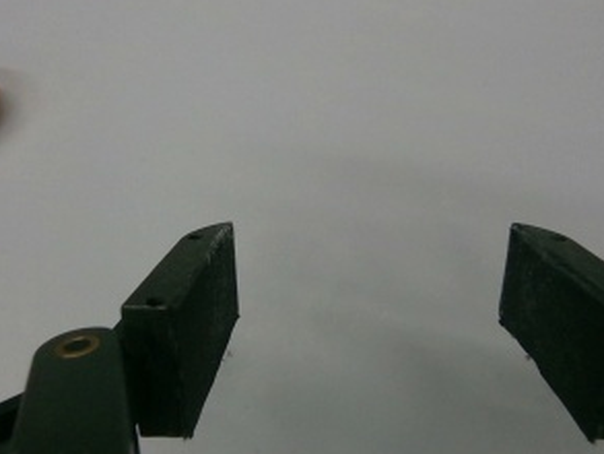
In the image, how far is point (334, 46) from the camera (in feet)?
0.690

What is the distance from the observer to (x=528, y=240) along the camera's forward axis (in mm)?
86

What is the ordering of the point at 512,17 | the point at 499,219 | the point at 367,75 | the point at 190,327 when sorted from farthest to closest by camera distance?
the point at 512,17 → the point at 367,75 → the point at 499,219 → the point at 190,327

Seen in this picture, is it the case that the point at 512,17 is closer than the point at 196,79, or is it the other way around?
the point at 196,79

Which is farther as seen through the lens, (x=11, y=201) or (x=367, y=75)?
(x=367, y=75)

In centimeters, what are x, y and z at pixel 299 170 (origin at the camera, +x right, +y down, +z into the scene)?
(0.0, -2.1, 16.5)

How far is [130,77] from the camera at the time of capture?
0.203m

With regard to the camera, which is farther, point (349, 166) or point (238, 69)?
point (238, 69)

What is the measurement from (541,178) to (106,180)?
6.24 inches

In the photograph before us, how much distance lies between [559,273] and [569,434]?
6.0cm

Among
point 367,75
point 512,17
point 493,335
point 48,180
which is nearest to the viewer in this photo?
point 493,335

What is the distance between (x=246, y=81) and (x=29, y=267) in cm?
11.0

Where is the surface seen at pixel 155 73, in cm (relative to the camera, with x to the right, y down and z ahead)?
(-6.5, -6.9, 20.3)

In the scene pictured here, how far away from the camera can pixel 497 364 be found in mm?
120

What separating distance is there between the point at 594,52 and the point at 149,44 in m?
0.211

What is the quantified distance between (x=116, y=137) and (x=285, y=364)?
0.114 metres

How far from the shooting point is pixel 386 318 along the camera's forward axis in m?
0.130

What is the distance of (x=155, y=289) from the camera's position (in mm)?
72

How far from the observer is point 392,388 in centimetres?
11.8

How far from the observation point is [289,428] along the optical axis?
0.114 meters

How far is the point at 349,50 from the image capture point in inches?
8.18

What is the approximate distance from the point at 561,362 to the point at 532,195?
0.305 ft

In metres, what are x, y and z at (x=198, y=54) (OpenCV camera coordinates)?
(-0.047, -0.080, 0.211)
